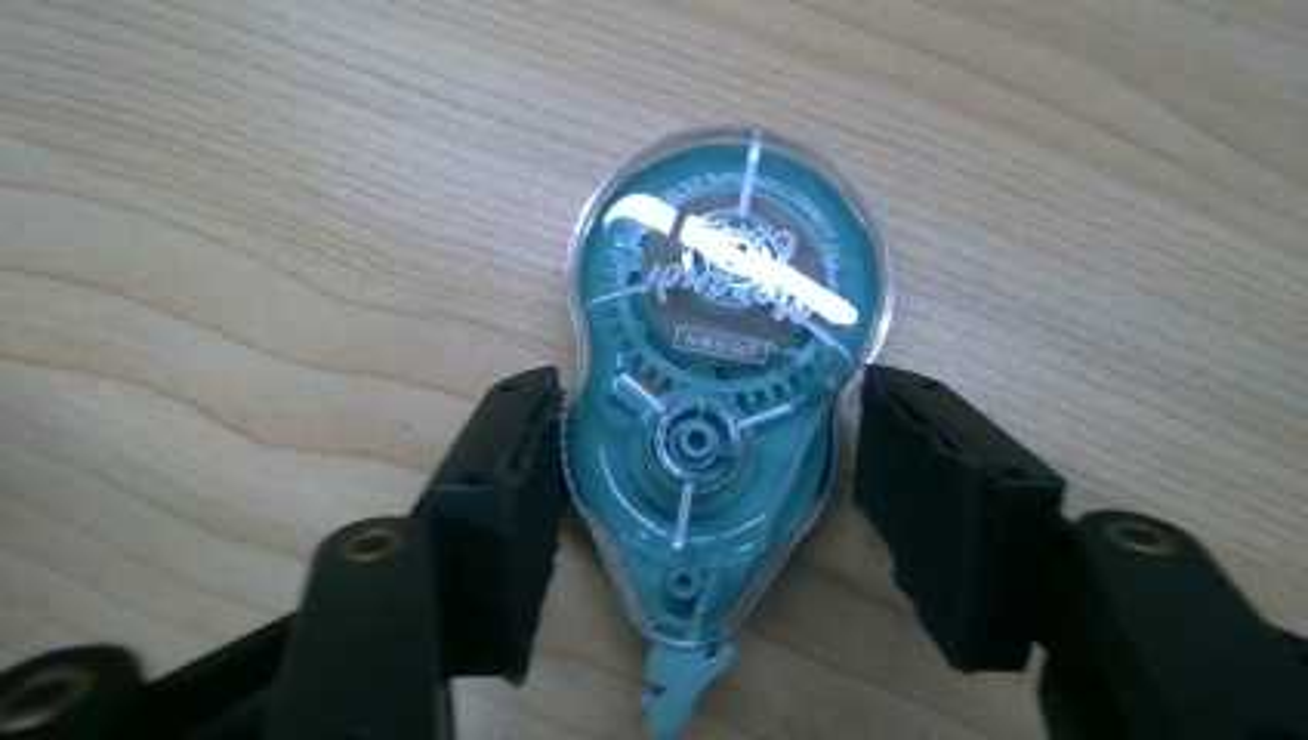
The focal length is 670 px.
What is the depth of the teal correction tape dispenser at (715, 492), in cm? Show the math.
Real size ≈ 7.9 cm
Edge pixels: (702, 695), (741, 126)
Apparent size = sqrt((741 - 702)^2 + (695 - 126)^2) = 570 px
Depth = focal length * real size / apparent size = 670 * 7.9 / 570 = 9.3 cm
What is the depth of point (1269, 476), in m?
0.110
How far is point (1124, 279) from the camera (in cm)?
11.9
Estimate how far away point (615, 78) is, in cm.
12.9
